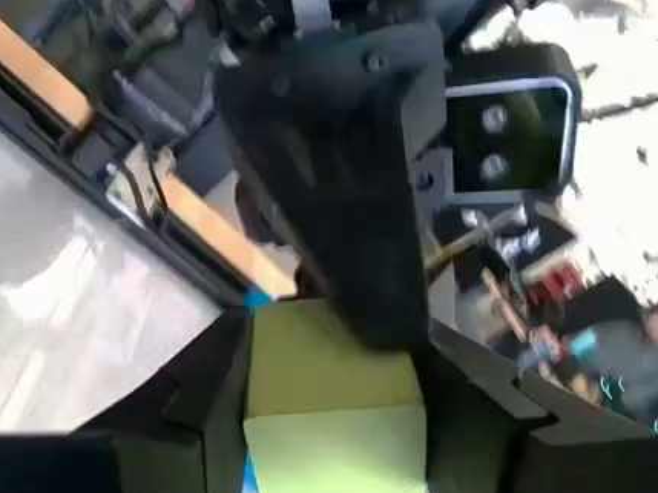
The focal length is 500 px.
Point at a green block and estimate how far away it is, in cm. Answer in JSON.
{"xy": [335, 413], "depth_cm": 8.1}
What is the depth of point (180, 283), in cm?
56.2
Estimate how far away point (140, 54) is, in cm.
44.5
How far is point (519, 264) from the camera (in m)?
3.574
